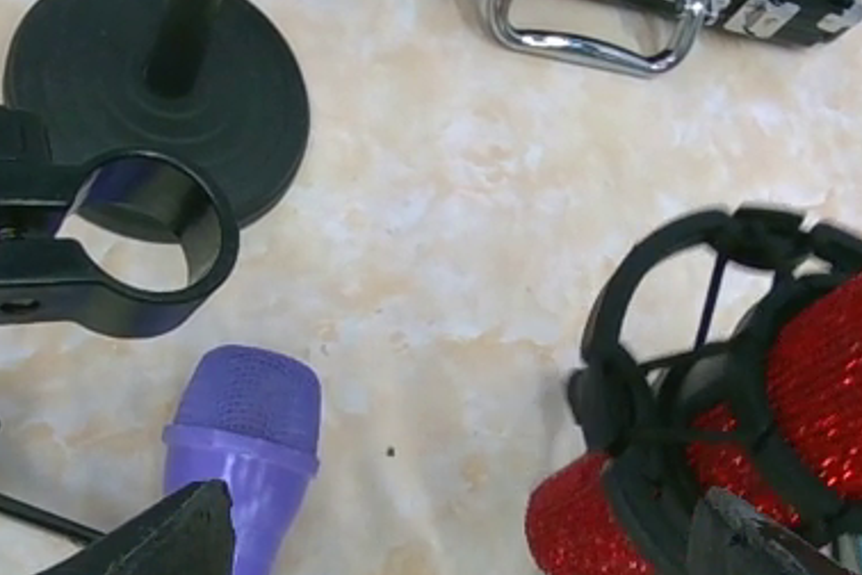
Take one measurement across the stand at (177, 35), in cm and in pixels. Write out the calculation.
True size ≈ 9.7 cm
Endpoints: (10, 52), (273, 26)
Apparent size = √((273 - 10)² + (52 - 26)²) = 264 px
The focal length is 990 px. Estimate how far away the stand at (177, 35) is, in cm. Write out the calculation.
Depth = focal length × true size / apparent size = 990 × 9.7 / 264 = 36.4 cm
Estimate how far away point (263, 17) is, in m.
0.386
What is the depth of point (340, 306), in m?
0.381
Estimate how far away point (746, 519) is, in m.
0.128
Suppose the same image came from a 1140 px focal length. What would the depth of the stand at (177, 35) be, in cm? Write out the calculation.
Depth = focal length × true size / apparent size = 1140 × 9.7 / 264 = 41.9 cm
